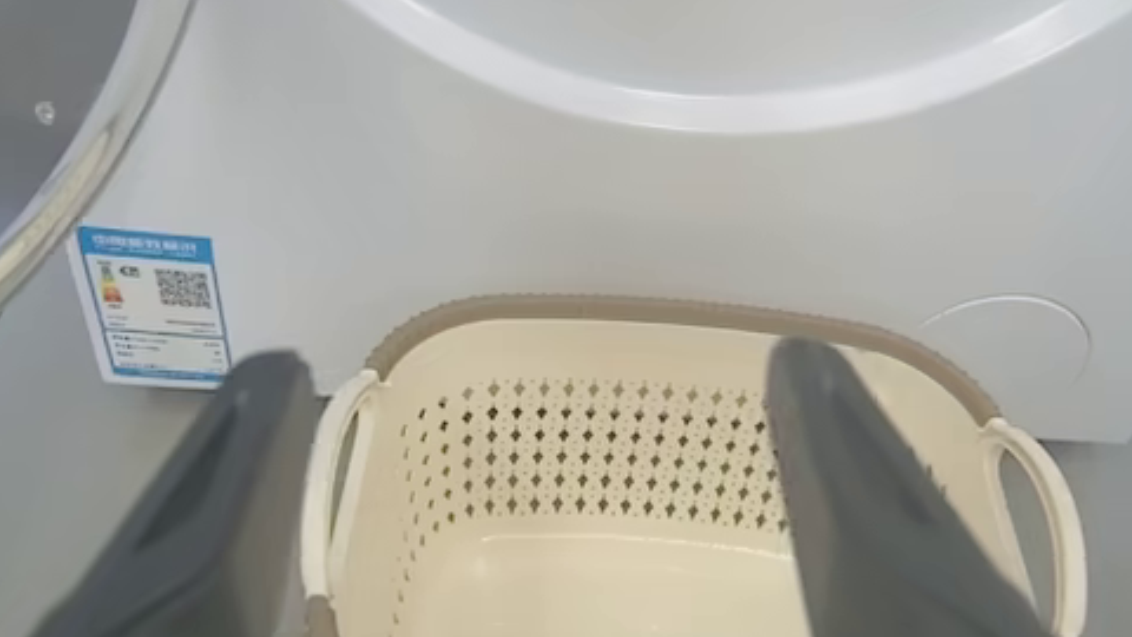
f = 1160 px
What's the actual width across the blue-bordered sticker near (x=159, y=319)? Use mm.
It measures about 67 millimetres.
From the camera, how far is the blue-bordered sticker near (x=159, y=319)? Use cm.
Depth: 57.7 centimetres.
